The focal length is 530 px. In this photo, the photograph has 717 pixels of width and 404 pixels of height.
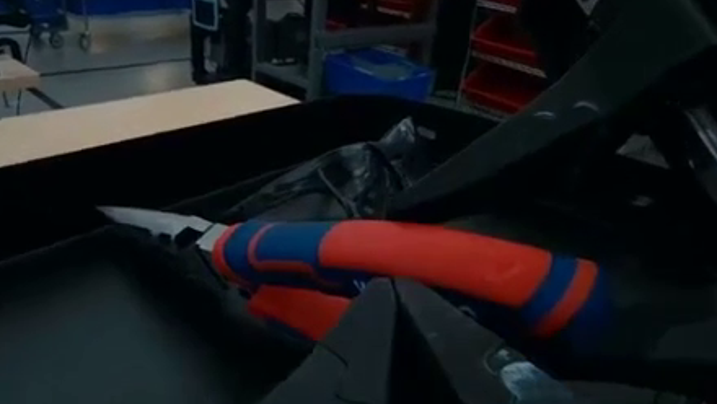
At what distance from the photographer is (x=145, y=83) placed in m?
3.86

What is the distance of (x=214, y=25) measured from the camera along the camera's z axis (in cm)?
359.7

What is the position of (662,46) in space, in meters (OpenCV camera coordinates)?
(0.068, -0.035, 0.120)

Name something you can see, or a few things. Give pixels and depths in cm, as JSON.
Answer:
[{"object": "tray", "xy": [12, 336], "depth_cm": 17.3}]

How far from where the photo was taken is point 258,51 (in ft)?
11.54

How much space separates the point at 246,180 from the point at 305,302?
141 mm

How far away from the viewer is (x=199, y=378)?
0.17m

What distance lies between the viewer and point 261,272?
0.16 meters

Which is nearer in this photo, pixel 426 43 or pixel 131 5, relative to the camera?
pixel 426 43

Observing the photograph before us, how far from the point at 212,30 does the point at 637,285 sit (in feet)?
12.40

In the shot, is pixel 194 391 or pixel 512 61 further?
pixel 512 61

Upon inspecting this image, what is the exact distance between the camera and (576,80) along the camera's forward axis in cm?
12.8

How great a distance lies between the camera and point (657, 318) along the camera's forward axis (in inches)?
4.16

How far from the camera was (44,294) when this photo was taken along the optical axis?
0.19 meters

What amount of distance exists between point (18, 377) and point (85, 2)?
17.926ft

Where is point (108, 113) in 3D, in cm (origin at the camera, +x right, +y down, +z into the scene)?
(-71.3, -25.2, 147.6)

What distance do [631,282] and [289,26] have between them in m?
3.54

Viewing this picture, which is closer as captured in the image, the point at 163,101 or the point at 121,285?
the point at 121,285
